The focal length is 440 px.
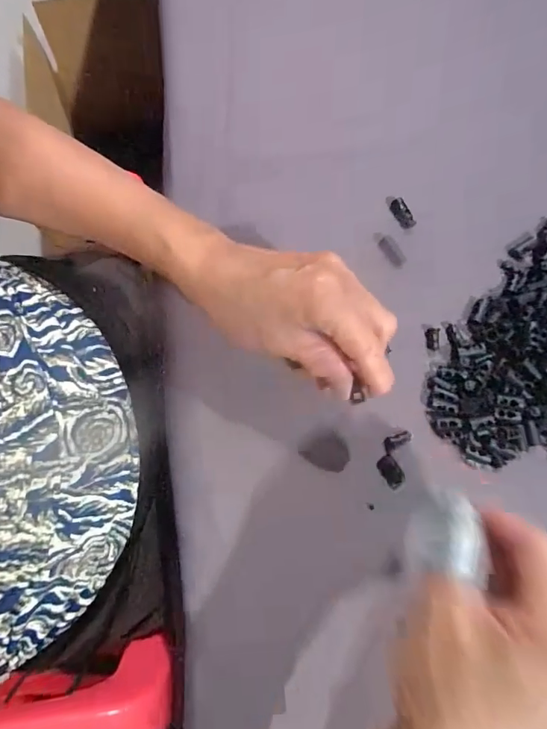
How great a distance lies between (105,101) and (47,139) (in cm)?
58.4

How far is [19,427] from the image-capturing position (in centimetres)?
24.7

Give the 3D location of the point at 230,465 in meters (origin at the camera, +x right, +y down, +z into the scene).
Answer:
(-0.033, 0.068, 0.310)

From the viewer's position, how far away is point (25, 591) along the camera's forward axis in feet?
0.89

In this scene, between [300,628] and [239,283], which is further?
[300,628]

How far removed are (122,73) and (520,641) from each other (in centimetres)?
84.3

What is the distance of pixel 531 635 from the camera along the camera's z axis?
0.678ft

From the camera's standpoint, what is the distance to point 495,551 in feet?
0.78

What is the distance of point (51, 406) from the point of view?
0.888 feet

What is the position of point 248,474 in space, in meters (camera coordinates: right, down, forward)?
(-0.021, 0.074, 0.311)

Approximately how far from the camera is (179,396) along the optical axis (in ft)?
1.02

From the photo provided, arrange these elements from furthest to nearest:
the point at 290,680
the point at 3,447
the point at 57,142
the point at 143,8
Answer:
1. the point at 143,8
2. the point at 290,680
3. the point at 57,142
4. the point at 3,447

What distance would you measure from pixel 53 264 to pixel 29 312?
4.35 inches

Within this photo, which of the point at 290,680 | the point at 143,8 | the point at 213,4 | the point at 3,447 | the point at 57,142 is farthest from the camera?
the point at 213,4

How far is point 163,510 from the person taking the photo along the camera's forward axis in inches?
15.24

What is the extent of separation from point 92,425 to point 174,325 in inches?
3.55

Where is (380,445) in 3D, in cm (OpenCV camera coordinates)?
(7.0, 5.2, 32.0)

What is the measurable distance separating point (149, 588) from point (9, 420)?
20.7 cm

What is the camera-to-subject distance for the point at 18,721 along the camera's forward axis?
296 mm

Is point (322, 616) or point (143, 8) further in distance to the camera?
point (143, 8)

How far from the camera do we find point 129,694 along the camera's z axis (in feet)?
1.08

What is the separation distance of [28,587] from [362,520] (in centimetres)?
21.9

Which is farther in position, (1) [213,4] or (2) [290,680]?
(1) [213,4]
